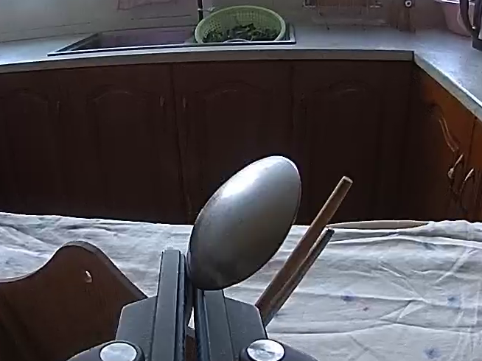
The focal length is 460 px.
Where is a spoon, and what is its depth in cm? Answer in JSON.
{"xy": [240, 227], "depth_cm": 10.4}
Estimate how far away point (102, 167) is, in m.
1.53
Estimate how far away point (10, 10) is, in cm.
201.4
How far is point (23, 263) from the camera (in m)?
0.49
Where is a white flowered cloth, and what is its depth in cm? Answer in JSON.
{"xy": [474, 310], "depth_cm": 34.4}
